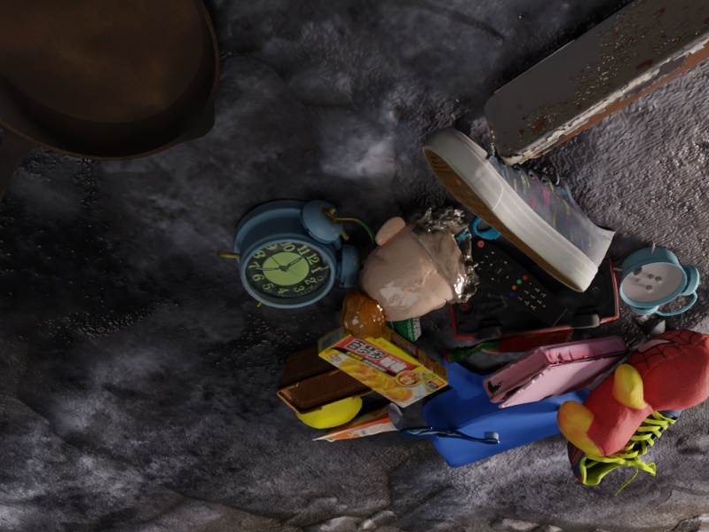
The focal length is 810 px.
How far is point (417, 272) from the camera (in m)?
0.829
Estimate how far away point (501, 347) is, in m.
0.965
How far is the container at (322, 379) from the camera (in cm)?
103.9
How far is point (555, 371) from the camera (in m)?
0.949
